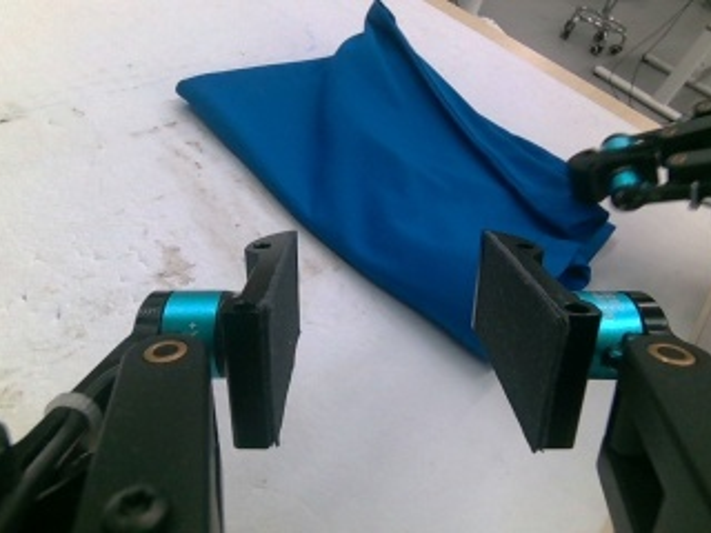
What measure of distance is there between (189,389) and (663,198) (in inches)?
9.31

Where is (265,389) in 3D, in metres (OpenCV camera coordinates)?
(-0.015, 0.021, 0.082)

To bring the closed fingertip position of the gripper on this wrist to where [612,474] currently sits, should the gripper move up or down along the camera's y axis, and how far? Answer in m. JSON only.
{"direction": "down", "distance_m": 0.030}

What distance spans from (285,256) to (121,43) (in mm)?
273

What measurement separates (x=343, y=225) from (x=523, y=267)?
0.475 feet

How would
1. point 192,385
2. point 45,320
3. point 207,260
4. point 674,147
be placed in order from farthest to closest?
point 674,147 > point 207,260 > point 45,320 > point 192,385

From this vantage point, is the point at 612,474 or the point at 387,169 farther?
the point at 387,169

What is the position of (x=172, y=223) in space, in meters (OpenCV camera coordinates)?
(-0.080, -0.019, 0.209)

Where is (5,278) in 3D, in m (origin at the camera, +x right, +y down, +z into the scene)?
(-0.126, 0.004, 0.170)

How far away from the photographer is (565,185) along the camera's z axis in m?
0.29

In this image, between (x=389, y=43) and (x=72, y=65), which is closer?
(x=72, y=65)

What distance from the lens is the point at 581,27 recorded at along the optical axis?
9.413 feet

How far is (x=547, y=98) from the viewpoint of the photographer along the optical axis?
1.383ft

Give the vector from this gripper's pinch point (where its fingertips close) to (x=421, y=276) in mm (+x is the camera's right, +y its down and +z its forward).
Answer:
(20, 2, 98)

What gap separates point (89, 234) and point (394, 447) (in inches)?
5.74

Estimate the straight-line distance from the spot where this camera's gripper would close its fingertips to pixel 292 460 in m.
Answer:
0.08

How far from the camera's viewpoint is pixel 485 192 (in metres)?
0.27

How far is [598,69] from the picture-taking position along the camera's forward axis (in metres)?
2.44

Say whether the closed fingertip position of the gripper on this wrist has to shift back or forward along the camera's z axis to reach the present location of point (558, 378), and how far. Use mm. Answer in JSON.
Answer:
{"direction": "back", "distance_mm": 33}

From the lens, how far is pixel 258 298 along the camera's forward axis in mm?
82

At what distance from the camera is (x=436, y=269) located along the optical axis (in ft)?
0.69

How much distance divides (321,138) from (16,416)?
0.628 feet

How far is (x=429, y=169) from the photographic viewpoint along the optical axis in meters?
0.27

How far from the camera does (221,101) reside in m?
0.26

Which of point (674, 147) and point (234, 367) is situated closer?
point (234, 367)

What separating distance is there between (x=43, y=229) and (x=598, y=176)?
0.25m

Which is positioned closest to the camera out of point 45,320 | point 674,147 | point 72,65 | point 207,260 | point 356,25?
point 45,320
